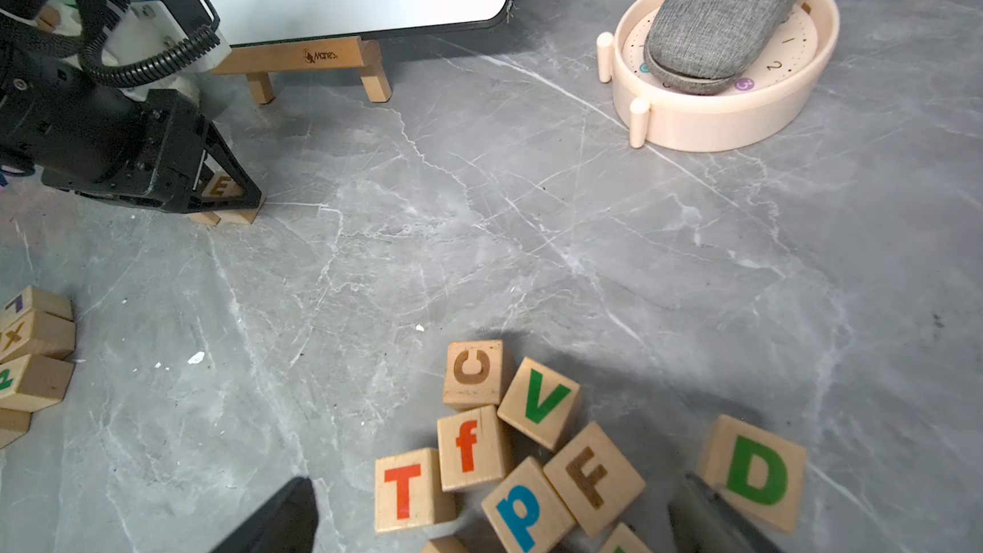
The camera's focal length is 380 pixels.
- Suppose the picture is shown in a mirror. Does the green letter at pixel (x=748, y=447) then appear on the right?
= no
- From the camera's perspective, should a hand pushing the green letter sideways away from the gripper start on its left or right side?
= left
